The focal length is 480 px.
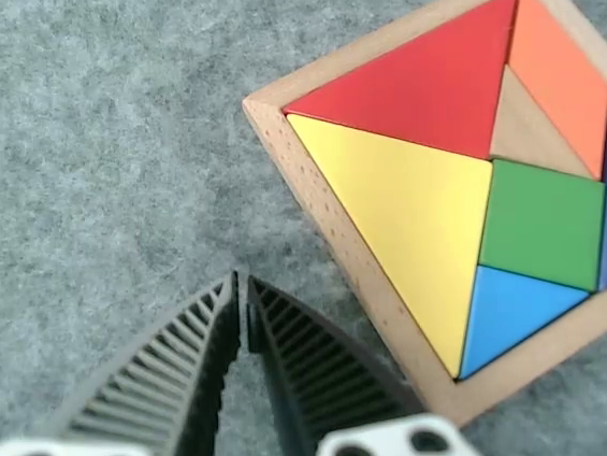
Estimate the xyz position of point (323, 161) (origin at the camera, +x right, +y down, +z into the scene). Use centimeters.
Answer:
(0.7, -2.1, 15.7)

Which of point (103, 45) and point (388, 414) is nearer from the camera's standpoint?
point (388, 414)

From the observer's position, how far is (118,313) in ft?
0.500

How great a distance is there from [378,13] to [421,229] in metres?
0.087

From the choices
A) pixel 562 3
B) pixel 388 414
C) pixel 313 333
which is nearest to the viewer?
pixel 388 414

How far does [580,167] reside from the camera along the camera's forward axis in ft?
0.520

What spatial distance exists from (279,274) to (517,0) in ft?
0.422

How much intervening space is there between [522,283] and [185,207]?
0.109 meters

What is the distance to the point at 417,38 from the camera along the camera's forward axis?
17.0 centimetres

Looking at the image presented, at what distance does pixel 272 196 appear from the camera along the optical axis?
16.3cm

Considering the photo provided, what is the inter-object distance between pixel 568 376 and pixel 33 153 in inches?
7.40

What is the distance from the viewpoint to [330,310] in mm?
153

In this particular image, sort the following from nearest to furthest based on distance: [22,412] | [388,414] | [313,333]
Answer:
1. [388,414]
2. [313,333]
3. [22,412]

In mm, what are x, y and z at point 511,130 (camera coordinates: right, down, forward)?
(68, -32, 162)

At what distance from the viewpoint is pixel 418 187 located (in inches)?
6.13

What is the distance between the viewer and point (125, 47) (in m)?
0.177

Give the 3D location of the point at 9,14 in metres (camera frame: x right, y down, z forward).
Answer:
(-0.111, -0.081, 0.180)

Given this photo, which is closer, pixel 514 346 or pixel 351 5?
pixel 514 346

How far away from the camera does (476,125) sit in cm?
16.2

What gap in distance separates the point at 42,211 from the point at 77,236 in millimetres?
15

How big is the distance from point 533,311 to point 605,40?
10.9 cm

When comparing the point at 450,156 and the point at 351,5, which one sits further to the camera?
the point at 351,5

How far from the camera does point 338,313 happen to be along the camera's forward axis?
15.3 cm
